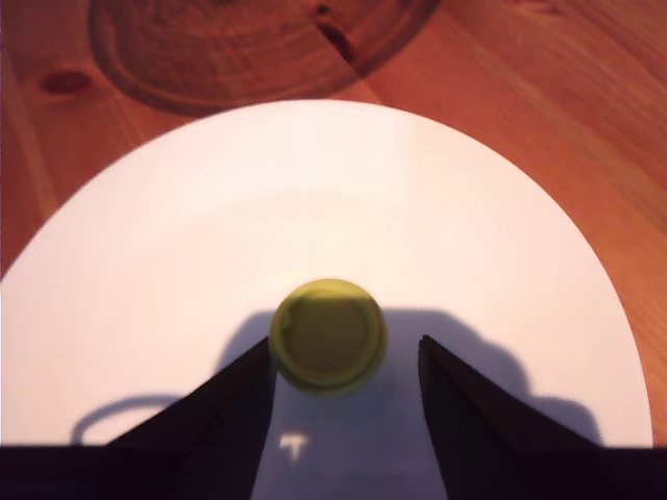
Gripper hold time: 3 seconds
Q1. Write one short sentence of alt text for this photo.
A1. A small round yellow-green object sits on a white plate between two dark gripper fingers.

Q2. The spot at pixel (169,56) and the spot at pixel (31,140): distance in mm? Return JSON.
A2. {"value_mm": 75}

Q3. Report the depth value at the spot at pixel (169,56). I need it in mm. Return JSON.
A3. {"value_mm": 234}

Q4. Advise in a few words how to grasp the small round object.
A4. Grip it gently by its sides.

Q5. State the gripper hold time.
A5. The gripper hold time is 3 seconds.

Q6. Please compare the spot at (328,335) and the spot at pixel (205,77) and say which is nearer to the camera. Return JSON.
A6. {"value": "spot at (328,335)"}

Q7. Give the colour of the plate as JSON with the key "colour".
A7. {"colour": "white"}

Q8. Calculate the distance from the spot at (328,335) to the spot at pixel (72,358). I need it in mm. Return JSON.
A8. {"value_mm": 93}

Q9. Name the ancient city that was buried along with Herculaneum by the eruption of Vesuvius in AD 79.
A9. The city was Pompeii.

